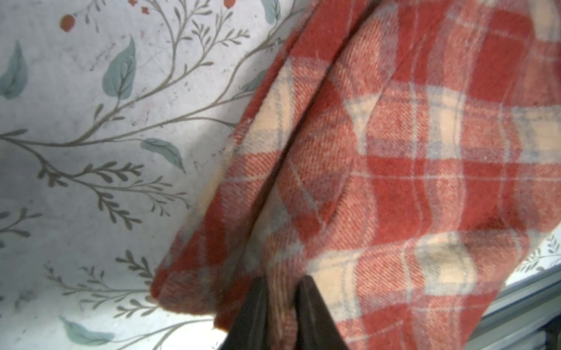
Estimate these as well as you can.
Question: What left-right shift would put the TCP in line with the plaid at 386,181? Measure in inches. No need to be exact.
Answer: right by 3

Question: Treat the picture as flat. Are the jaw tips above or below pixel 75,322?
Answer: above

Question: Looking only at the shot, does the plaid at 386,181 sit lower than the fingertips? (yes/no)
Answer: no

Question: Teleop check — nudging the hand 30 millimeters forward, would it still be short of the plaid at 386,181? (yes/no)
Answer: yes

